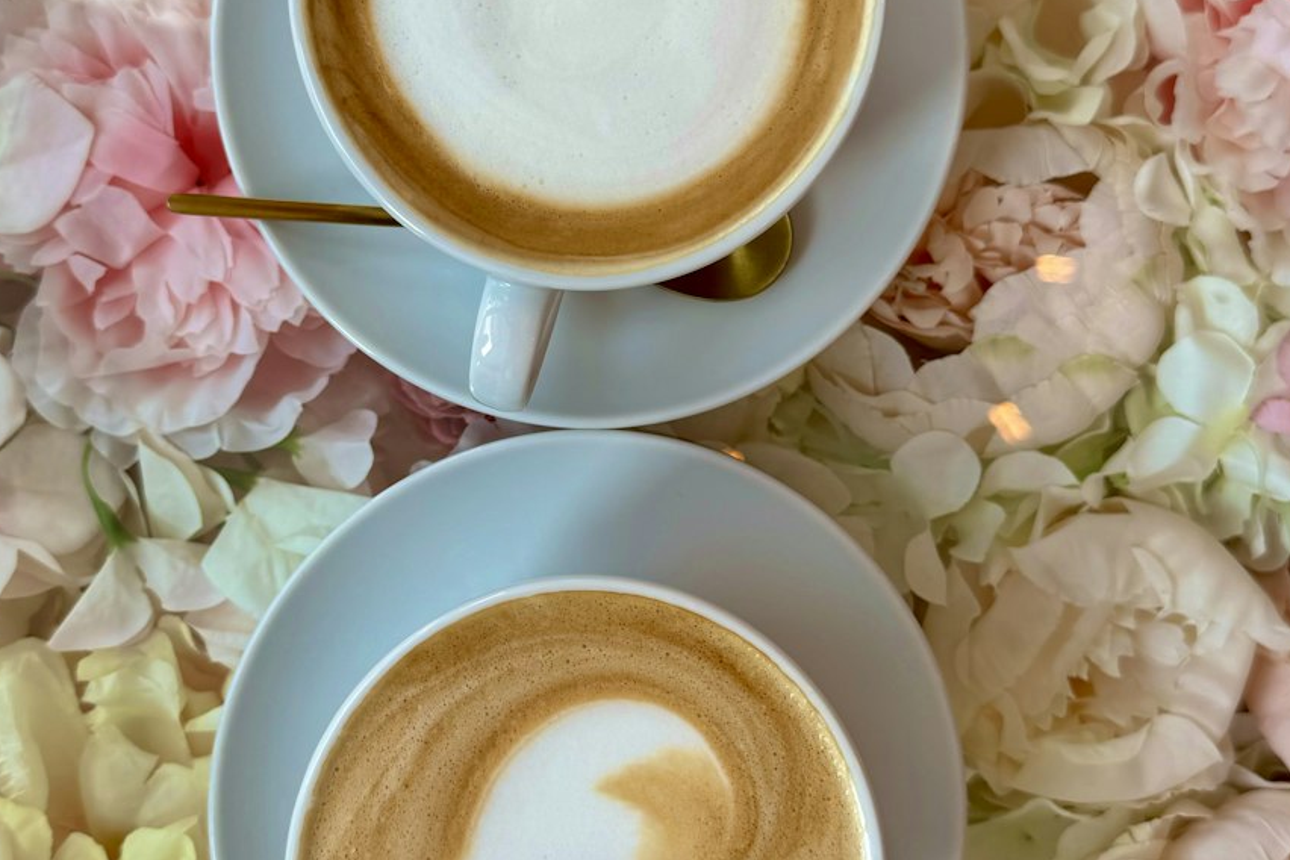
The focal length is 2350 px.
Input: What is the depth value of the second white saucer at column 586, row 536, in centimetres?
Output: 47.9
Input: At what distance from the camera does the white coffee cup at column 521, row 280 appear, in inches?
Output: 17.3
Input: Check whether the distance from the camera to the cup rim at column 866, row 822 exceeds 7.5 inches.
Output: Yes
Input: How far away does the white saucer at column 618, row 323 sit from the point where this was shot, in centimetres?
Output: 47.6
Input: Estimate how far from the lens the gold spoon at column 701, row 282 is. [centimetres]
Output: 47.5
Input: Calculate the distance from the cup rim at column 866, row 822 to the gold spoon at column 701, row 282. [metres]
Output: 0.113
